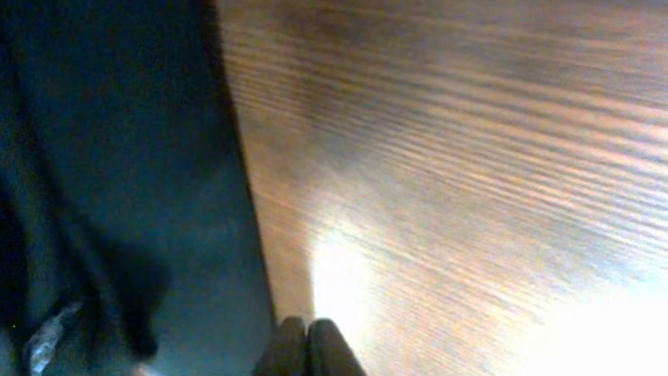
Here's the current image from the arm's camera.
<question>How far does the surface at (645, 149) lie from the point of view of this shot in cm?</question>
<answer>7 cm</answer>
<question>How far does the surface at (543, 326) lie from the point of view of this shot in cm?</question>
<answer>10 cm</answer>
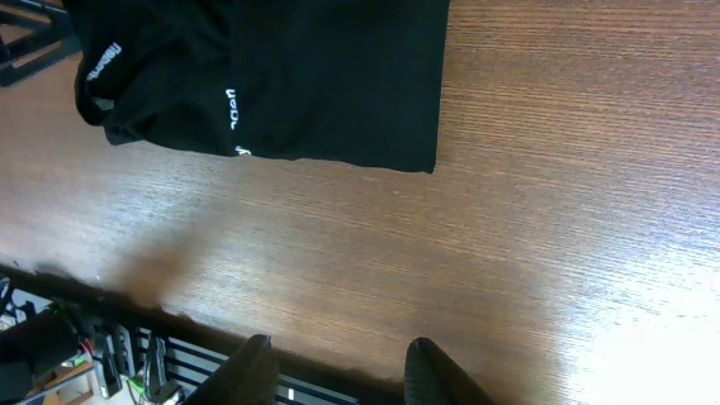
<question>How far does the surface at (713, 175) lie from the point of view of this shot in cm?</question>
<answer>24 cm</answer>
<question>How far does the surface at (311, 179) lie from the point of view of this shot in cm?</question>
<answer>33 cm</answer>
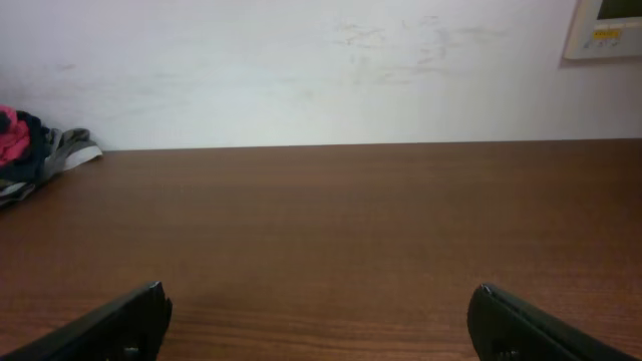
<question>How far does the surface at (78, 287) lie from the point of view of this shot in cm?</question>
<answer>34 cm</answer>
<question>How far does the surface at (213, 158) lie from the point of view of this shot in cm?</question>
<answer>61 cm</answer>
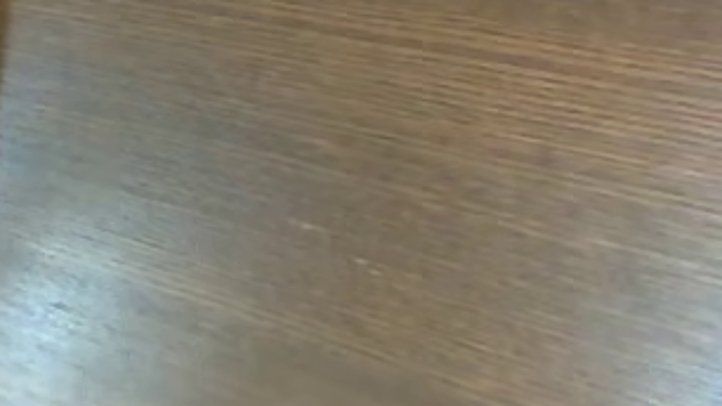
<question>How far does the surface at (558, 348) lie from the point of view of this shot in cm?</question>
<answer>24 cm</answer>
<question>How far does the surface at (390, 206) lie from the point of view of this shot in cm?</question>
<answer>24 cm</answer>
